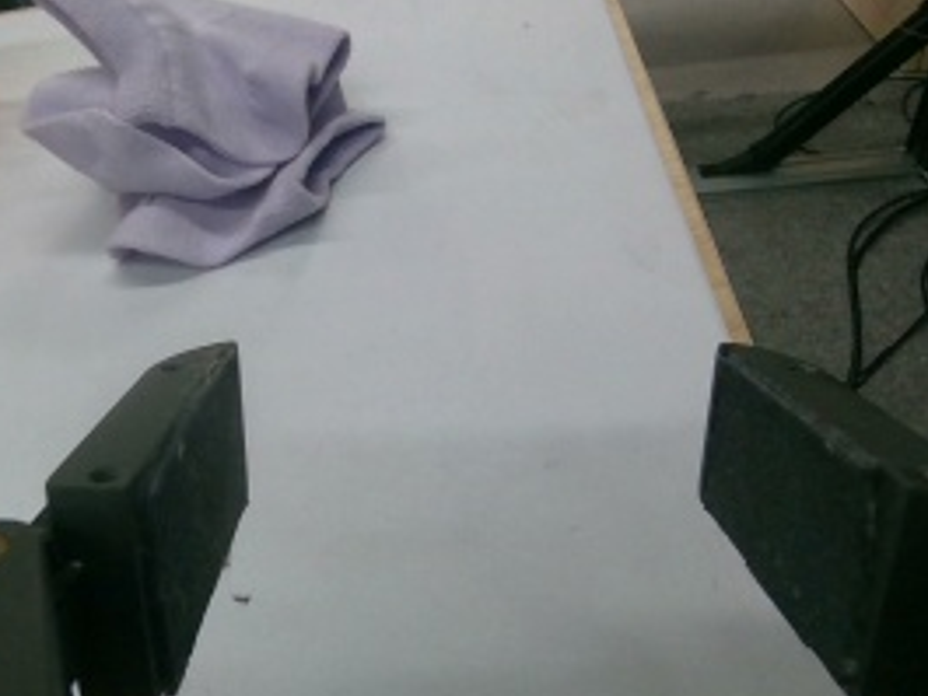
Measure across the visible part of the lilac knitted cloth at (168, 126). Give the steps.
True span ~ 9.7 cm
Endpoints: (32, 95), (346, 168)
Span in the image = sqrt((346 - 32)**2 + (168 - 95)**2) = 322 px
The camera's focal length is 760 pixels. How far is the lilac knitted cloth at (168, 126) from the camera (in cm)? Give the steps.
Distance from the camera = focal length * true span / span in the image = 760 * 9.7 / 322 = 22.9 cm
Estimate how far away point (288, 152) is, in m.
0.231
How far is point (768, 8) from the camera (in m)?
1.763
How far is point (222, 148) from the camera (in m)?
0.223
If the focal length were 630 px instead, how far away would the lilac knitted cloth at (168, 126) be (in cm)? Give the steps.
Distance from the camera = focal length * true span / span in the image = 630 * 9.7 / 322 = 19.0 cm
